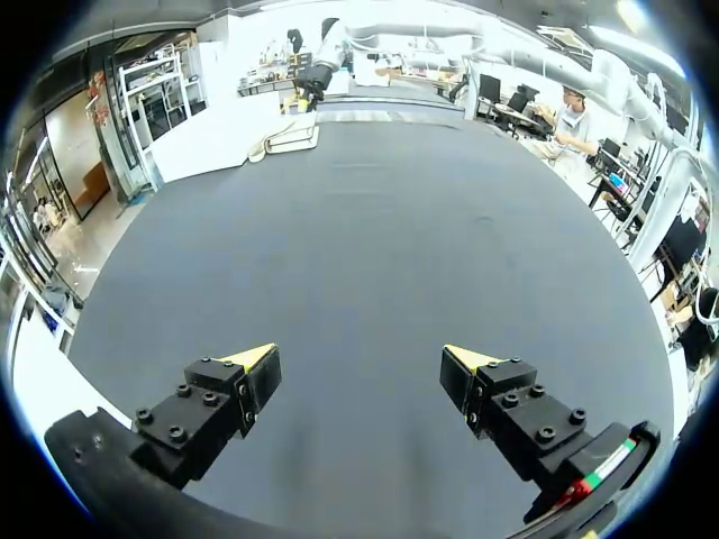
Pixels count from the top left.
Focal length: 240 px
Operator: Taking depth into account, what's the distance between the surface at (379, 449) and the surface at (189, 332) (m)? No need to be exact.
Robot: 0.26 m
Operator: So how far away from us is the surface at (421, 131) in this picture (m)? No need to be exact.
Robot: 0.70 m
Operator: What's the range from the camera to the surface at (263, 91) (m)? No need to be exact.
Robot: 3.94 m
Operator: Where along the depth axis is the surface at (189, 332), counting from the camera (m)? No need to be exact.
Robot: 0.24 m
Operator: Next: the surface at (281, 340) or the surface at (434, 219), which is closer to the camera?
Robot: the surface at (281, 340)
